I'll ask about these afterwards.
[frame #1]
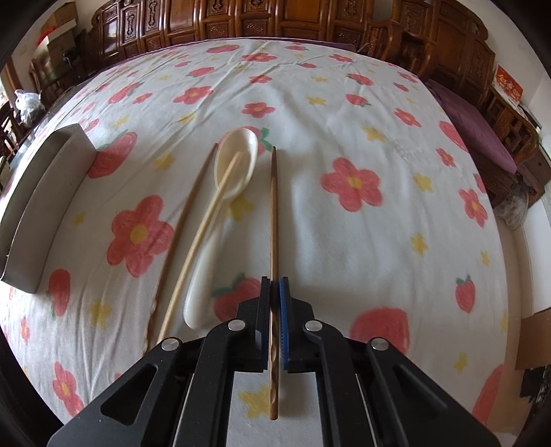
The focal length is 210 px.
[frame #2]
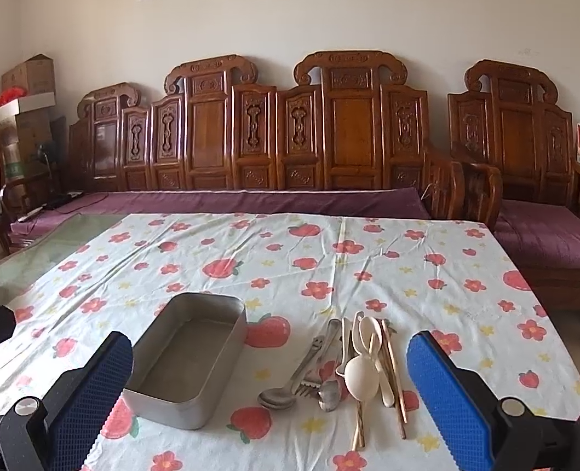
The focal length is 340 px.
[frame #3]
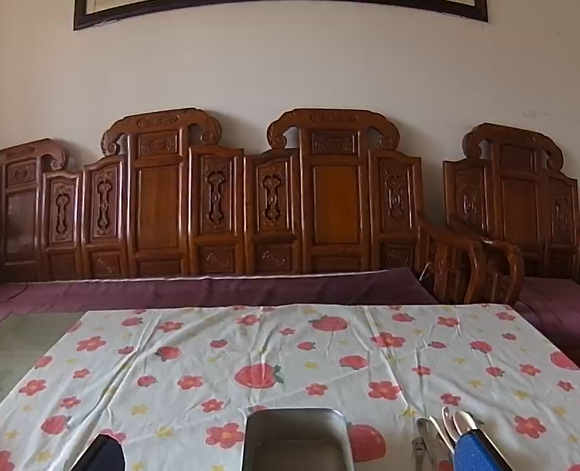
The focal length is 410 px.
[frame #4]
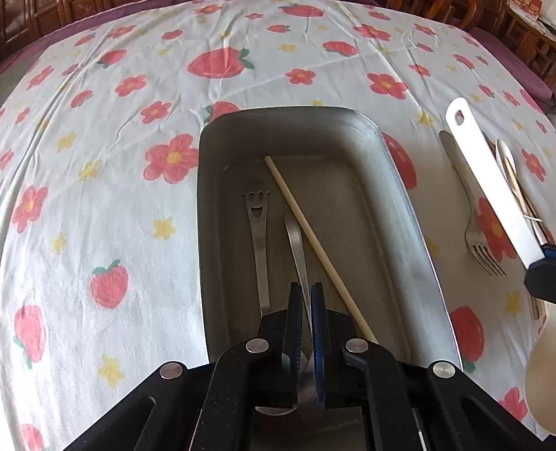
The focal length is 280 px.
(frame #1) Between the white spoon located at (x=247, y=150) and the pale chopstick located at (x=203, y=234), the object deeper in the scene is the white spoon.
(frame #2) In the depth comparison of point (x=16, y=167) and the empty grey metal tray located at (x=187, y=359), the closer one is the empty grey metal tray located at (x=187, y=359).
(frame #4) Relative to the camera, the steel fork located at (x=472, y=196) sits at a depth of 22.3 centimeters.
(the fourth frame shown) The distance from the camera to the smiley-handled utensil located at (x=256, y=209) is 20.3 centimeters.
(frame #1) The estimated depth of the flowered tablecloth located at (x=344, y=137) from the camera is 19.4 centimeters.
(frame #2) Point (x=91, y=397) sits 7.8 centimeters from the camera.
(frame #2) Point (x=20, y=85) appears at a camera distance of 153.5 centimeters.
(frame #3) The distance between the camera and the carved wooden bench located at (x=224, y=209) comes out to 158.9 centimeters.
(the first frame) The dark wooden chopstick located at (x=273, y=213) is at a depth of 15.1 centimeters.
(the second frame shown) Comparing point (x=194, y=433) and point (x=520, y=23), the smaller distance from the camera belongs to point (x=194, y=433).
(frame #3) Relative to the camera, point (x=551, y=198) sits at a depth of 155.9 centimeters.
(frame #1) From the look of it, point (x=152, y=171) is 17.1 centimeters from the camera.
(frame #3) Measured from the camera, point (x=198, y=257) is 158.3 centimeters away.
